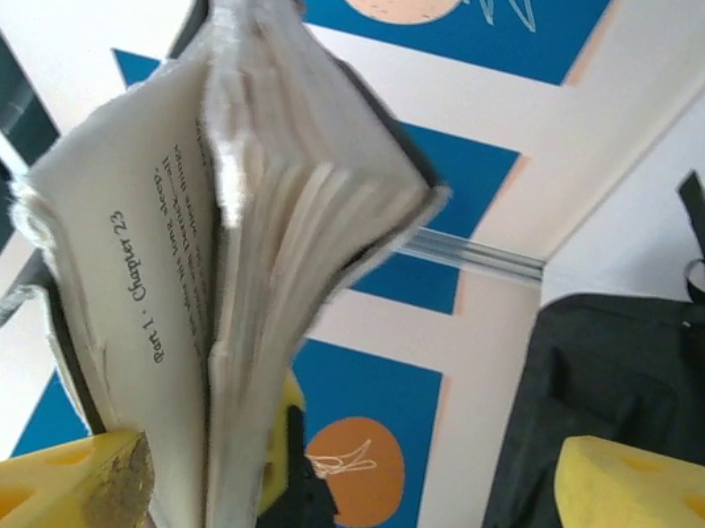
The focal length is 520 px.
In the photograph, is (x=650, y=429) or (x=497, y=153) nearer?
(x=650, y=429)

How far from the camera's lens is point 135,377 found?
0.090m

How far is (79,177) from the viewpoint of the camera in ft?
0.241

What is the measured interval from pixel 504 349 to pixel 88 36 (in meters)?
0.812

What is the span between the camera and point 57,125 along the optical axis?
937mm

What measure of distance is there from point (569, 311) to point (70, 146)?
48.5 centimetres

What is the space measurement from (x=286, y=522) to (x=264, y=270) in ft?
0.371

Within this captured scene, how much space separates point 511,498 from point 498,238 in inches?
22.13

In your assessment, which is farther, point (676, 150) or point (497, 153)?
point (497, 153)

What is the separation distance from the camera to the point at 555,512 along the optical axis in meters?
0.367

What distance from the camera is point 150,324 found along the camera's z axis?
9.2cm

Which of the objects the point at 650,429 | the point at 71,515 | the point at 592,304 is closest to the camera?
the point at 71,515

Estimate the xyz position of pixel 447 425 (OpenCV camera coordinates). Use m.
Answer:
(0.152, 0.261, 0.827)

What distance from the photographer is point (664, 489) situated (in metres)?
0.071

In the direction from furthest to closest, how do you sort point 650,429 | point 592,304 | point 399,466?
point 399,466
point 592,304
point 650,429

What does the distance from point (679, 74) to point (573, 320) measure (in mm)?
322

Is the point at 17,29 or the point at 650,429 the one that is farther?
the point at 17,29

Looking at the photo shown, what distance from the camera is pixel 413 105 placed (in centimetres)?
70.8

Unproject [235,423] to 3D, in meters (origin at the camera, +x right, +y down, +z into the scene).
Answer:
(-0.021, 0.029, 0.093)

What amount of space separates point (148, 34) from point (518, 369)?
2.524 ft

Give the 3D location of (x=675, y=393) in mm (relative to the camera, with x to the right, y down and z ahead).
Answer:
(205, 82, 327)

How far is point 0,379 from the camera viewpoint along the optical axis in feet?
2.624

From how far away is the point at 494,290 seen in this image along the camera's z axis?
0.950 meters
